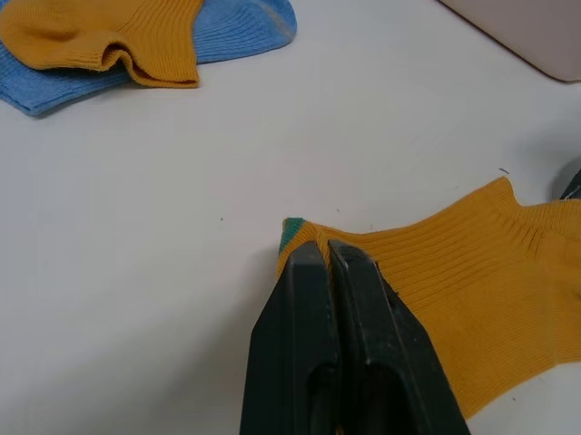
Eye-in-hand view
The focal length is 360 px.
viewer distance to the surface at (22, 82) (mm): 166
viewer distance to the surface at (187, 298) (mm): 129
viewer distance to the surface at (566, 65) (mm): 321
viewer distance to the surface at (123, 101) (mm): 185
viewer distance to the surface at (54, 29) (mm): 179
